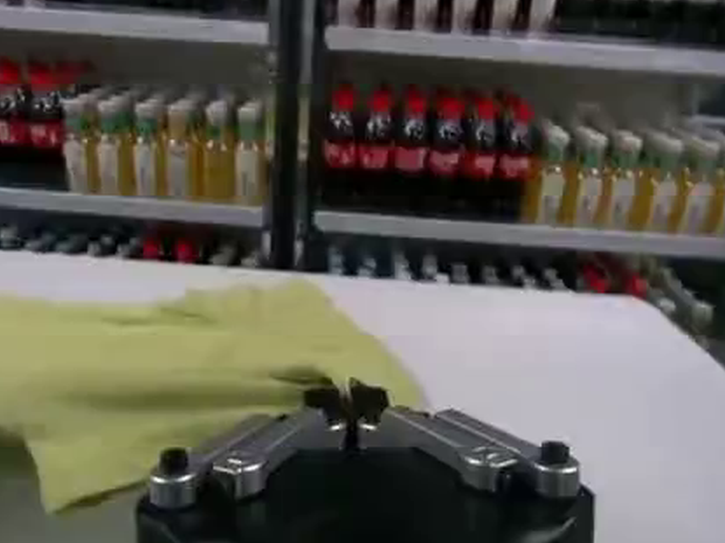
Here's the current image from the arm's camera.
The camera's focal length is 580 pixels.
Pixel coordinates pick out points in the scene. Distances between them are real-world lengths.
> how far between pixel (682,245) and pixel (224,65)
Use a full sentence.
Taking depth into account, pixel (682,245) and pixel (224,65) are 1.09 m apart.
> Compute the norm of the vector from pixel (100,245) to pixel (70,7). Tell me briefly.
From pixel (100,245) to pixel (70,7) it is 0.51 m.
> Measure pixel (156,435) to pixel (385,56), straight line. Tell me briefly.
The 3D distance between pixel (156,435) and pixel (385,56) comes to 1.13 m.
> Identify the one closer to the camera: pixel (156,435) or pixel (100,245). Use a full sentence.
Between pixel (156,435) and pixel (100,245), the one more in the foreground is pixel (156,435).
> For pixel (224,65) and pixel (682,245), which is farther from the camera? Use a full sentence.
Checking pixel (224,65) against pixel (682,245), the farther from the camera turns out to be pixel (224,65).
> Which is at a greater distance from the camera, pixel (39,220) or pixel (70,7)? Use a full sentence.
Measured from the camera, the farther of pixel (39,220) and pixel (70,7) is pixel (39,220).
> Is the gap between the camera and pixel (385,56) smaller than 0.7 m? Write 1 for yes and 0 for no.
0
